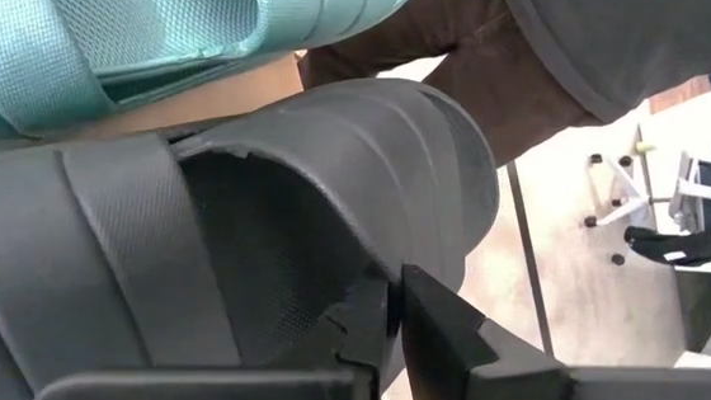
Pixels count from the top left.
is the point at x=152, y=233 nearer to camera compared to the point at x=622, y=299
[A] No
[B] Yes
-> [B] Yes
The point at x=696, y=211 or the point at x=593, y=168: which one is nearer the camera?
[A] the point at x=696, y=211
[B] the point at x=593, y=168
-> [A] the point at x=696, y=211
From this vantage point, how far off is the point at x=1, y=94?
[A] 0.07 m
[B] 0.11 m
-> [B] 0.11 m
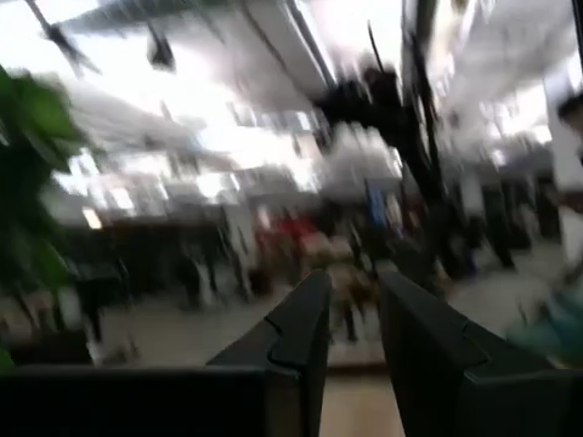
is the point at x=262, y=37 nearer to camera compared to the point at x=310, y=288
[A] Yes
[B] No
-> [B] No
From this vantage point, how far off is the point at x=117, y=324?
[A] 2.07 m
[B] 3.36 m
[C] 5.48 m
-> [C] 5.48 m
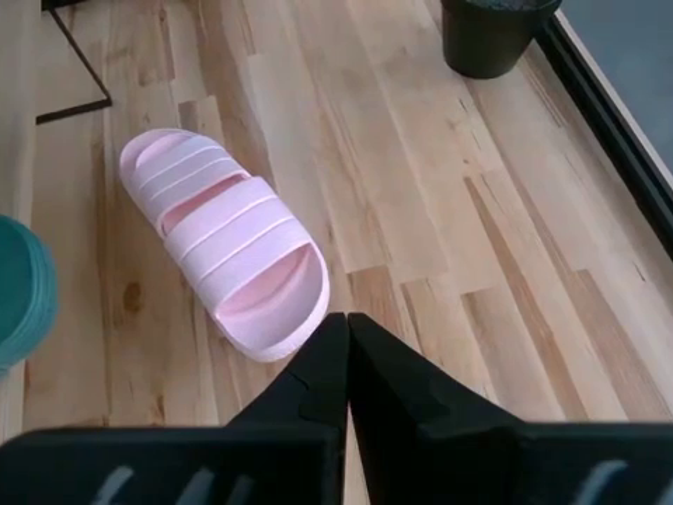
is the point at x=257, y=466 nearer to camera compared to the point at x=659, y=110
[A] No
[B] Yes
-> [B] Yes
From this vantage point, how far off is the point at x=403, y=212?
[A] 0.45 m
[B] 0.21 m
-> [A] 0.45 m
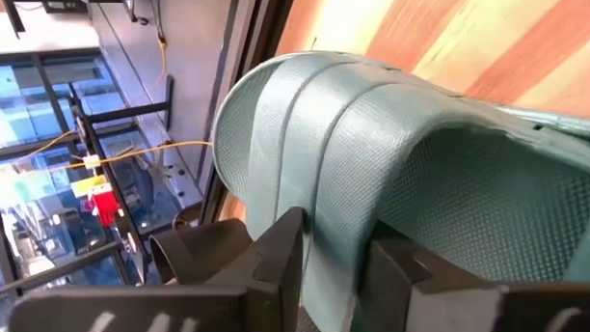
is the point at x=18, y=60 nearer to camera compared to the point at x=83, y=114
[A] Yes
[B] No
-> [B] No
From this vantage point, how far off is the point at x=52, y=192?
[A] 5.48 m
[B] 2.27 m
[C] 3.53 m
-> [C] 3.53 m
